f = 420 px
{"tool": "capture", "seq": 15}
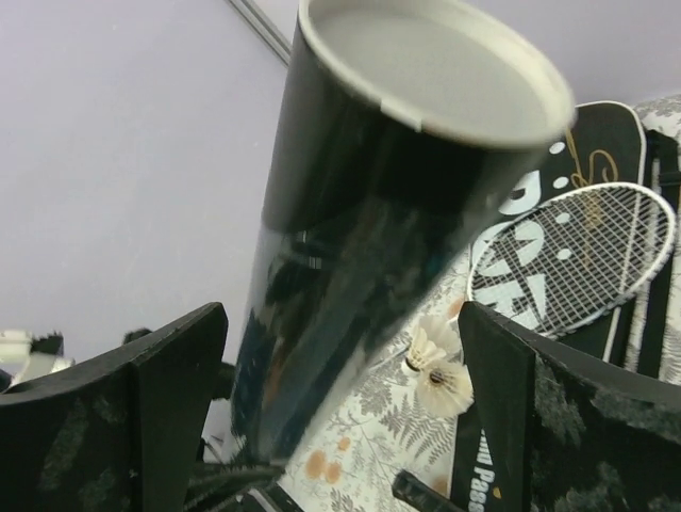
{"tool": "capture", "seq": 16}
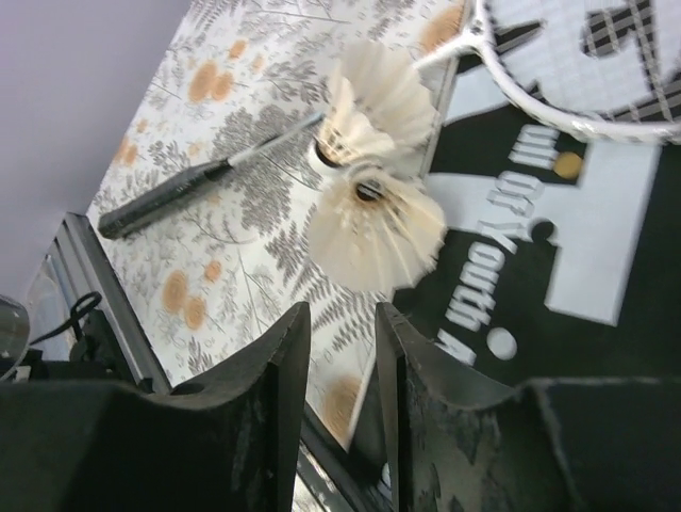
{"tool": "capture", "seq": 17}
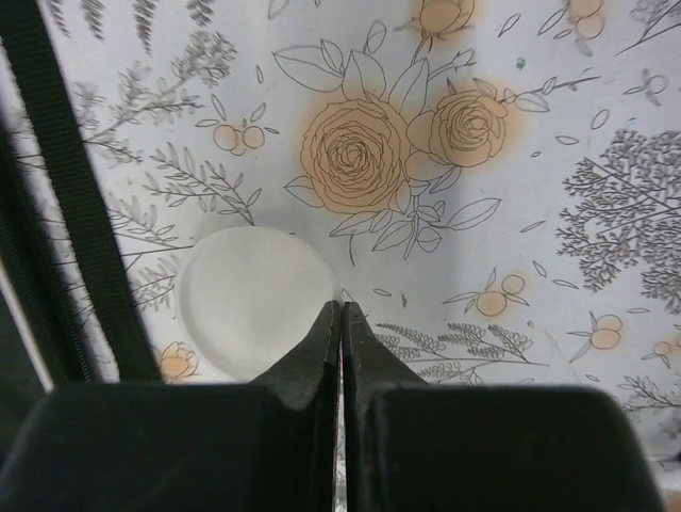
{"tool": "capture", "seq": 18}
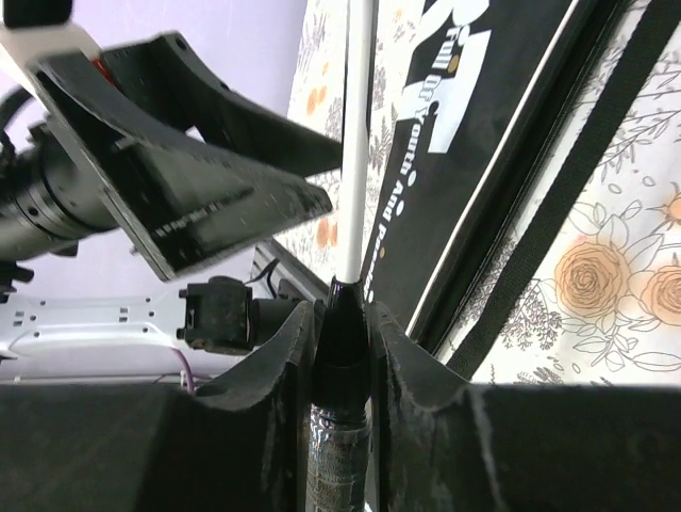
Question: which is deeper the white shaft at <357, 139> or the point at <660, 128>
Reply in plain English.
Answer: I'd go with the point at <660, 128>.

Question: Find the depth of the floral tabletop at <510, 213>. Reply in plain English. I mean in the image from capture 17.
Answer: It's roughly 15.3 centimetres from the lens.

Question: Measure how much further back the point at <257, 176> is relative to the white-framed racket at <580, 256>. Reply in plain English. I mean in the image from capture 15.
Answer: 36.9 centimetres more distance.

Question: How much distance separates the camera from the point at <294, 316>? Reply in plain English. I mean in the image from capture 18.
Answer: Somewhere near 12.8 centimetres.

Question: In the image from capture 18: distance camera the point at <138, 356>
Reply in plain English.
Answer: Looks like 78.0 centimetres.

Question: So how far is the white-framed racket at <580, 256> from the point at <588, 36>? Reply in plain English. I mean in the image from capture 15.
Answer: About 31.5 centimetres.

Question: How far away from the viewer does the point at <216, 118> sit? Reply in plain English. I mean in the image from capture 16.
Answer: Maybe 39.8 centimetres.

